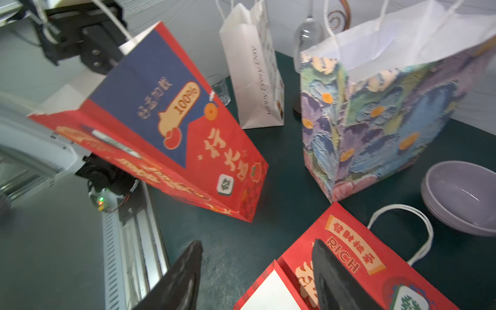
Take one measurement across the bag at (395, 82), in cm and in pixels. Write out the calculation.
Physical size ≈ 24.2 cm
Endpoints: (365, 22), (427, 145)
Size in the image = √((427 - 365)² + (145 - 22)²) = 138 px
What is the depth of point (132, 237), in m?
0.429
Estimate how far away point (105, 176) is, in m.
0.430
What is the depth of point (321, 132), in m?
0.274
